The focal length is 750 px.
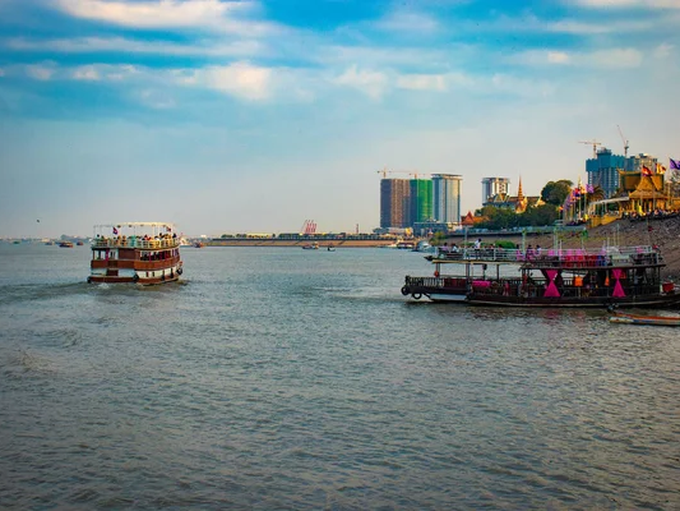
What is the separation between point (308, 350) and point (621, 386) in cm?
1750

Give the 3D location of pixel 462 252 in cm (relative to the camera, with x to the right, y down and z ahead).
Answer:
(1095, -28, 6669)

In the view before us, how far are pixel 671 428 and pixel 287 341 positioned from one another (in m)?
25.3

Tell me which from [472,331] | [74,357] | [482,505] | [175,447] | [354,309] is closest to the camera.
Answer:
[482,505]

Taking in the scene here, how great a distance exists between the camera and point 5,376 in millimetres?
34957

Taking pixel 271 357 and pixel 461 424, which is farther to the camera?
pixel 271 357

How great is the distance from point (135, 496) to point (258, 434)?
586cm

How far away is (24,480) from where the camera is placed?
21.6 m

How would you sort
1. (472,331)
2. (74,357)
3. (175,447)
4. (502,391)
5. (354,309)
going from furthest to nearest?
(354,309)
(472,331)
(74,357)
(502,391)
(175,447)

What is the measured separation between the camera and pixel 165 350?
141 feet

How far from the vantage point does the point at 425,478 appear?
70.9ft

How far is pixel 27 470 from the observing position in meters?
22.4

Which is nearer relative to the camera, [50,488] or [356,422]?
[50,488]

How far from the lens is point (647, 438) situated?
2482 centimetres

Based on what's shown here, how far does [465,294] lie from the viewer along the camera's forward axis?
210 feet

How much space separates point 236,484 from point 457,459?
22.4ft

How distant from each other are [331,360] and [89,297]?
43328 mm

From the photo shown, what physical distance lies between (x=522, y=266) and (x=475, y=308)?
5450mm

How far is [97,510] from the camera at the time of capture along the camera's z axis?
19587 millimetres

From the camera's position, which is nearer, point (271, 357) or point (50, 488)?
point (50, 488)

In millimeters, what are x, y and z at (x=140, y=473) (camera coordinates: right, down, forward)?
(-5882, 6433, 22160)

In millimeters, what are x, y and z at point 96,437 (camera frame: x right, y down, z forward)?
(-8272, 6175, 25468)

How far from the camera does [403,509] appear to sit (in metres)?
19.5
